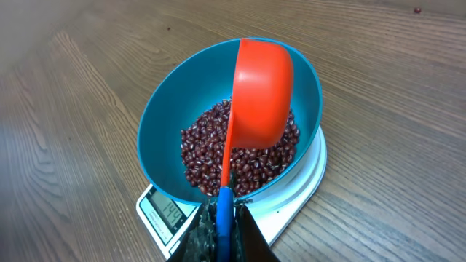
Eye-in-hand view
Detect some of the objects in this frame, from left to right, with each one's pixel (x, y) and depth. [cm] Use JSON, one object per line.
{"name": "white digital kitchen scale", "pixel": [166, 219], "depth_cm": 26.4}
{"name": "blue bowl", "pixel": [204, 79], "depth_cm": 26.8}

